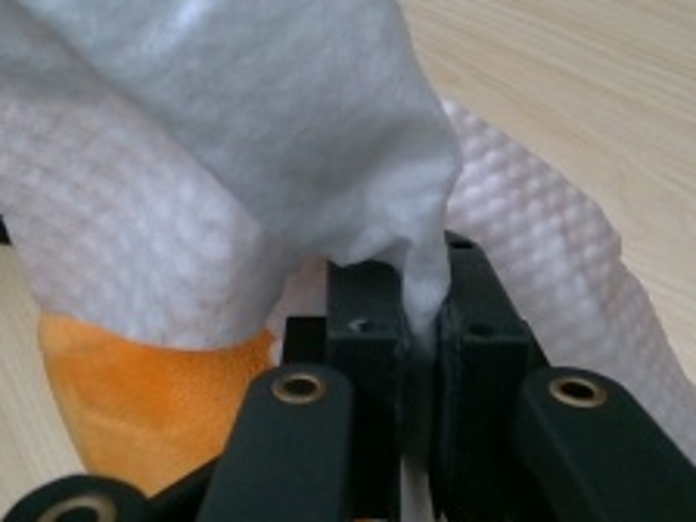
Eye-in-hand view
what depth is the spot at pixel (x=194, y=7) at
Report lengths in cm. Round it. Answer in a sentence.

From the viewpoint of this photo, the spot at pixel (x=194, y=7) is 7 centimeters away.

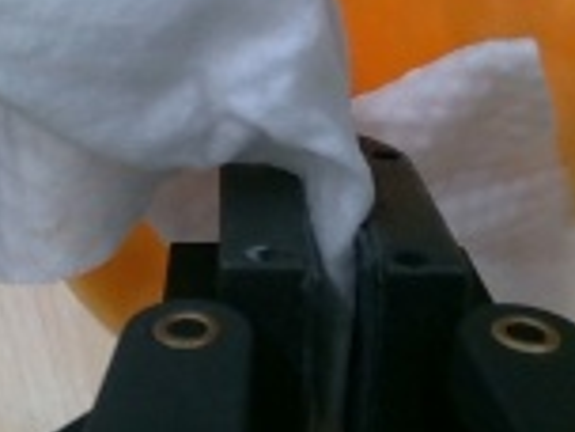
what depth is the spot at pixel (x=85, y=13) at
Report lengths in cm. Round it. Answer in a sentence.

From the viewpoint of this photo, the spot at pixel (x=85, y=13) is 8 centimeters away.

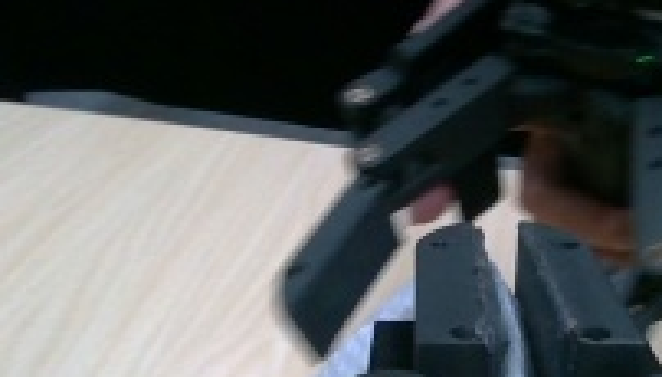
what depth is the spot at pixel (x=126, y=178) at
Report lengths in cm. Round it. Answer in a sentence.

From the viewpoint of this photo, the spot at pixel (x=126, y=178) is 54 centimeters away.

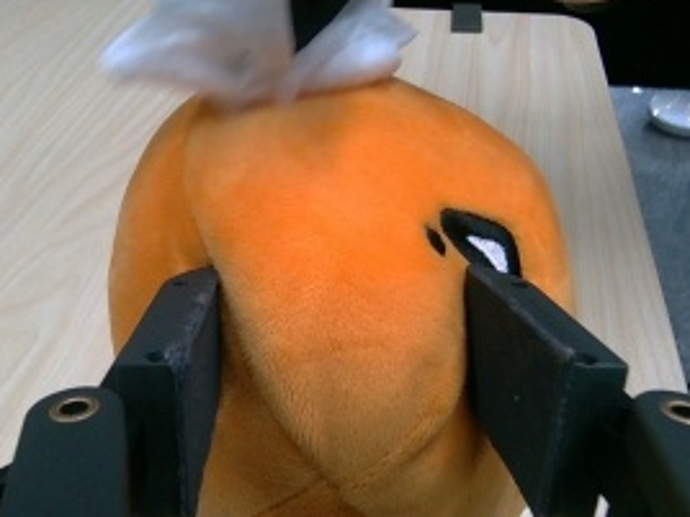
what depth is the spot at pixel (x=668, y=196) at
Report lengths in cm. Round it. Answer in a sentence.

From the viewpoint of this photo, the spot at pixel (x=668, y=196) is 134 centimeters away.

